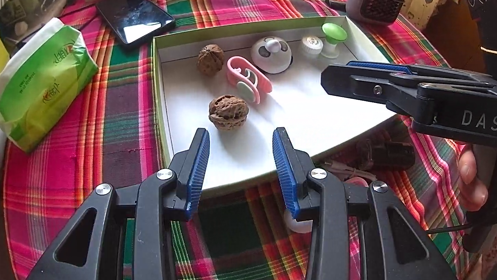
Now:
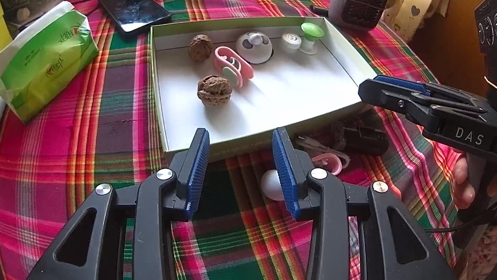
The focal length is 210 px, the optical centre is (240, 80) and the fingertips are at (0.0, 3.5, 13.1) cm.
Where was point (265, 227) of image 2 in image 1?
[287, 258]
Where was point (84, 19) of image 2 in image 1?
[78, 35]
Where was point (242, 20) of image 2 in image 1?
[255, 24]
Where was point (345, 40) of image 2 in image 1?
[367, 39]
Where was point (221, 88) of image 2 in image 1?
[236, 111]
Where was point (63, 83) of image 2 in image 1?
[62, 108]
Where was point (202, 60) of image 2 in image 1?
[213, 73]
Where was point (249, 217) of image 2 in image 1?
[271, 250]
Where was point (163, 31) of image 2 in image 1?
[167, 42]
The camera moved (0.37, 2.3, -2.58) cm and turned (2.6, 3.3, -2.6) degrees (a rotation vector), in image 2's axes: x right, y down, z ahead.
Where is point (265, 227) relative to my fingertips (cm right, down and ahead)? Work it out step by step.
Same point in image 1: (287, 258)
Lens distortion: too large to triangulate
Estimated depth ≈ 12.8 cm
Right of the camera ≈ 1.8 cm
Down from the camera ≈ 10.9 cm
From the fingertips = (right, down, depth) − fingertips = (1.8, 10.9, 12.8) − (0.0, 3.5, 13.1) = (1.8, 7.4, -0.3) cm
Would closing now pinch that exact spot? no
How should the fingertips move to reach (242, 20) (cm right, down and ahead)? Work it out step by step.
Same point in image 1: (255, 24)
Lens distortion: small
Corrected for the turn = (255, 24) rotated by (-2.6, -3.3, 2.6) degrees = (245, 35)
Parallax in y = 35 − 20 = 15 px
Pixels from centre = 35 − 80 = -45 px
Depth = (focal length × move down − pixels from centre × move ahead) / parallax = (210 × 2.3 − (-45) × (-2.58)) / 15 = (483 − 116.1) / 15 = 366.9 / 15 = 24.5 cm
Right of the camera = (x − centre x) × depth / focal length = (242 − 240) × 24.5 / 210 = 0.2 cm
Down from the camera = (y − centre y) × depth / focal length = (20 − 80) × 24.5 / 210 = -7.0 cm
From the fingertips = (right, down, depth) − fingertips = (0.2, -7.0, 24.5) − (0.0, 3.5, 13.1) = (0.2, -10.5, 11.4) cm
Would closing now pinch that exact spot? no
